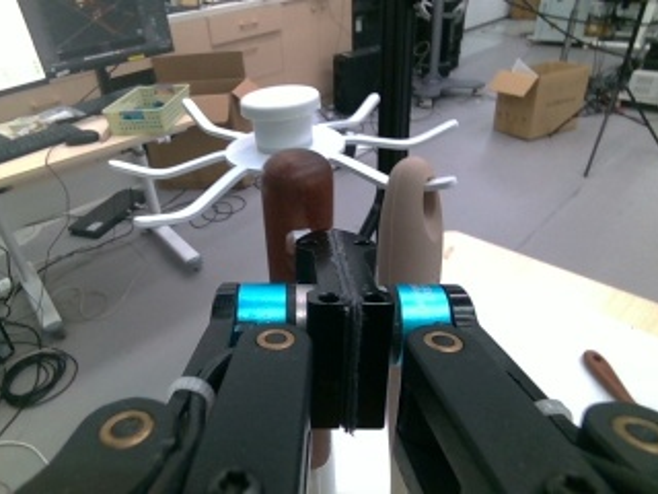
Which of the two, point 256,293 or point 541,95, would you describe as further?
point 541,95

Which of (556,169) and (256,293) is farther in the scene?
(556,169)

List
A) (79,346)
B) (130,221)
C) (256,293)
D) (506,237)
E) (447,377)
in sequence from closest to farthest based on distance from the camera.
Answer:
(447,377) → (256,293) → (79,346) → (506,237) → (130,221)

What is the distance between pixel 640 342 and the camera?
62.5 cm

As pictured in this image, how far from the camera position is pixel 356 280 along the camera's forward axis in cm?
9.0

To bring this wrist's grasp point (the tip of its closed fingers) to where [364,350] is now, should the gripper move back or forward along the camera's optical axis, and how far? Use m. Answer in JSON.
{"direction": "back", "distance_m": 0.029}

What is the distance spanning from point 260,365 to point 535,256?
1.97 metres

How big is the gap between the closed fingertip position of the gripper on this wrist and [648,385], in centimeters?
61.4

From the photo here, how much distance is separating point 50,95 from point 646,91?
138.03 inches

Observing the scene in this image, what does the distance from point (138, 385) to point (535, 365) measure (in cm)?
118.5

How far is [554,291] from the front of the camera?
2.380 ft

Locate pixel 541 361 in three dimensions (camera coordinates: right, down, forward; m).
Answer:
(0.272, 0.147, 0.601)

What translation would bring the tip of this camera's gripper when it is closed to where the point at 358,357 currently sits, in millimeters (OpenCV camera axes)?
(6, 13, -29)

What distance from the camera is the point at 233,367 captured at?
64 millimetres

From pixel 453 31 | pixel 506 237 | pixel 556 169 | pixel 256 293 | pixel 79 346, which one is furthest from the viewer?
pixel 453 31

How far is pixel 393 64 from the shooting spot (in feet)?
4.56

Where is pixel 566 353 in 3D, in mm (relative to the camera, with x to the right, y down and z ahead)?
(308, 139, 612)

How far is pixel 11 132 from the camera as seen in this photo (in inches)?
56.04

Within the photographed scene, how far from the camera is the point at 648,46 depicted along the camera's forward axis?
3068 mm

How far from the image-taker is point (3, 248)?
6.659 ft

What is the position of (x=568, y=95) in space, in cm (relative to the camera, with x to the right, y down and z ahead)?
(140.0, -89.0, 275.0)

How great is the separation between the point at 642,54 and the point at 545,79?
1033 millimetres

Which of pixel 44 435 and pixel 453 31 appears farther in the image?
pixel 453 31

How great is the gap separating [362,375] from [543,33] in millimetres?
5795

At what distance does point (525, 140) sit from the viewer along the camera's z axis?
9.169 feet

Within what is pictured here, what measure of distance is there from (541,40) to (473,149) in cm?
307.7

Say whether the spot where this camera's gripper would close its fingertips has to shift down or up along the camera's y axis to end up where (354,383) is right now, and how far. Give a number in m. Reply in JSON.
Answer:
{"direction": "down", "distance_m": 0.019}
